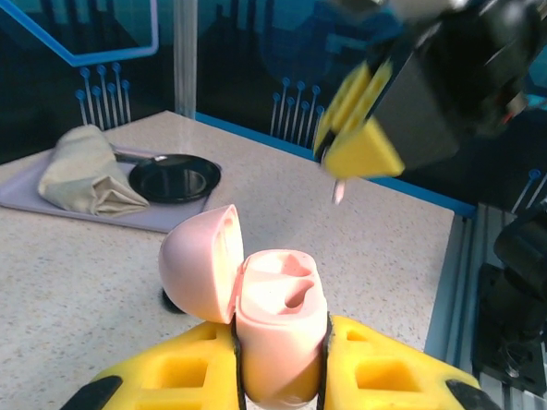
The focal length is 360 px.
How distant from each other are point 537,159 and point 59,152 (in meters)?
0.815

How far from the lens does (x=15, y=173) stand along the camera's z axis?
592 mm

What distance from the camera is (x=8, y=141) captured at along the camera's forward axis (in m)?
0.609

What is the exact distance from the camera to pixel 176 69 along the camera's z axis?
88.4cm

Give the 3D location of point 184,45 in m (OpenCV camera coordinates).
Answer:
(-0.212, -0.378, 0.854)

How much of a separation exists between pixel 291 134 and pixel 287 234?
1.209 ft

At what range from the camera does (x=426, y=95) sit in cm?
17.9

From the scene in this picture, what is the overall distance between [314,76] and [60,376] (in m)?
0.673

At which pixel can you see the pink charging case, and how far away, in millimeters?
(277,331), 71 millimeters

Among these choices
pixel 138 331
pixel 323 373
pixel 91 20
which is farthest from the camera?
pixel 91 20

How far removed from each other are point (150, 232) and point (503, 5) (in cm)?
46.5

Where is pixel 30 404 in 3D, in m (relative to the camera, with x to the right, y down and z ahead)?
(-0.206, 0.170, 0.303)

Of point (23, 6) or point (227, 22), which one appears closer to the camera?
point (23, 6)

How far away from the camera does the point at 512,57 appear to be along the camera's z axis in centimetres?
16.7

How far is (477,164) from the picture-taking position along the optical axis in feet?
2.223

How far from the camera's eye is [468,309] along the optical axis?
0.462 metres

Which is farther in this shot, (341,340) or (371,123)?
(371,123)

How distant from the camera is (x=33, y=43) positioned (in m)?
0.593
